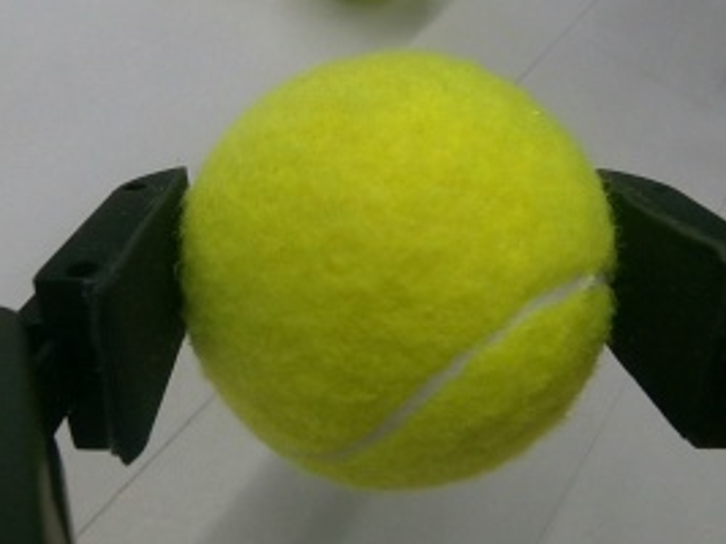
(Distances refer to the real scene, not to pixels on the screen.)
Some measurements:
So how far is the spot at pixel [129, 480] from the spot at pixel [346, 512]?
Answer:
5.7 cm
Need depth of the spot at pixel [148, 319] from the camera.
Answer:
8.9 cm
Is the spot at pixel [129, 480] further away from the camera than the spot at pixel [382, 153]? (yes/no)
Answer:
yes
I'd like the distance from the camera to the spot at pixel [164, 91].
Answer:
22.8 cm
What distance separates the spot at pixel [392, 417] from the spot at pixel [667, 346]?
Answer:
4.4 cm
Guess how far the spot at pixel [667, 346] is from the lens.
Answer:
9.0 cm
What's the range from the camera to the spot at pixel [346, 512]?
Answer:
15.4 cm
